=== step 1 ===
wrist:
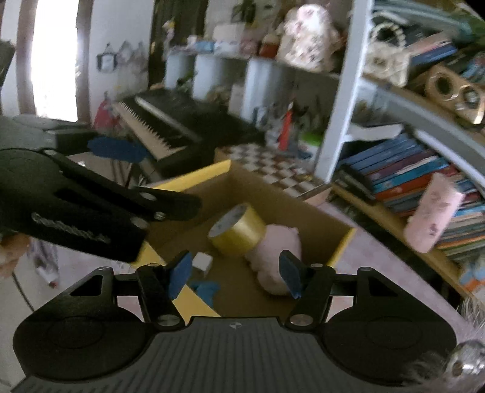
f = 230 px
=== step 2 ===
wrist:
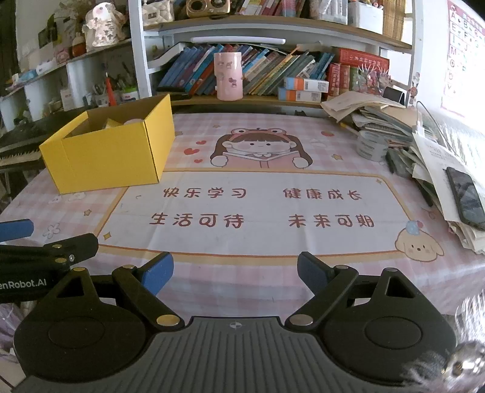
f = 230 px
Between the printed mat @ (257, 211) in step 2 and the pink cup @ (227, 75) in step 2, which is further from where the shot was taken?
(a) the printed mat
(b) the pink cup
(b) the pink cup
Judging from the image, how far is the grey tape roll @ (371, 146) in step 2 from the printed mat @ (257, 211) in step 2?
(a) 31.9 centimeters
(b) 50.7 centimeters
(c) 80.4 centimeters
(a) 31.9 centimeters
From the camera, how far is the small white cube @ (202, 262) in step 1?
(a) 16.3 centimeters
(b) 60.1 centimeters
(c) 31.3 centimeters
(c) 31.3 centimeters
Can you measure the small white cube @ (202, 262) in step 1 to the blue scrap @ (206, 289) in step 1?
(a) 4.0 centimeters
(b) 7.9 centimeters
(a) 4.0 centimeters
